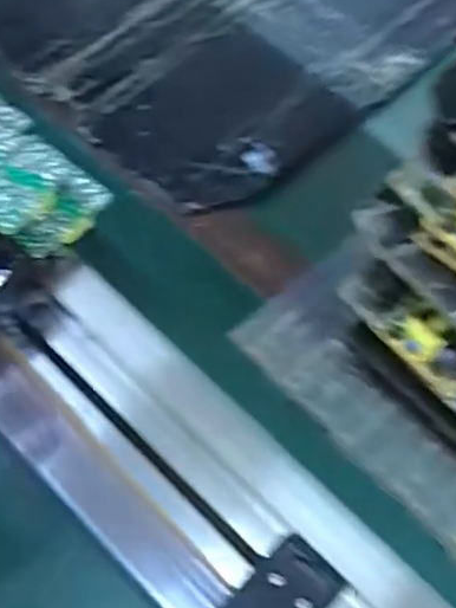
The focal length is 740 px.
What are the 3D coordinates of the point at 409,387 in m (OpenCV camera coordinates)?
(0.114, 0.053, 0.471)

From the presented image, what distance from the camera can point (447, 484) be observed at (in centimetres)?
47.4

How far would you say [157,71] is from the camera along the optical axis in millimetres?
660

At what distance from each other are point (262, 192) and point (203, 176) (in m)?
0.05

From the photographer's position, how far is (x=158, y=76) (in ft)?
2.16

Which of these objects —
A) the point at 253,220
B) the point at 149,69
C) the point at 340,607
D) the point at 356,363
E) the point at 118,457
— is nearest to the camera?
the point at 340,607

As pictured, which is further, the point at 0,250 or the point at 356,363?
the point at 356,363

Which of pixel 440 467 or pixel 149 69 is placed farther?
pixel 149 69

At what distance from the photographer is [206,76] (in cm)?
67.0

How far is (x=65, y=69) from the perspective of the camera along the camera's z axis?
653mm

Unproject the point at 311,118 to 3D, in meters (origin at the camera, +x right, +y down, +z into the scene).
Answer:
(0.069, -0.152, 0.647)

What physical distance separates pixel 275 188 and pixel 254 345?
148 mm

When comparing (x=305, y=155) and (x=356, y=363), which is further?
(x=305, y=155)

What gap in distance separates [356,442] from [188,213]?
224 mm

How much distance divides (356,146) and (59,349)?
311mm

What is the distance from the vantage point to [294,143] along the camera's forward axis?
24.75 inches

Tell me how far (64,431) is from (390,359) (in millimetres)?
211

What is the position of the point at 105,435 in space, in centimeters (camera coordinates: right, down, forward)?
(-7.5, 8.0, 44.4)

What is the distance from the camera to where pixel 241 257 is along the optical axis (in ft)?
1.87

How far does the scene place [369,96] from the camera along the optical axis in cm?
65.7

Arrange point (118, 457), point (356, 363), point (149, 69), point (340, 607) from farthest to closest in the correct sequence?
point (149, 69), point (356, 363), point (118, 457), point (340, 607)

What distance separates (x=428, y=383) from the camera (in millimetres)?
448

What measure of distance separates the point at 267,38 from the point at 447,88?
380mm
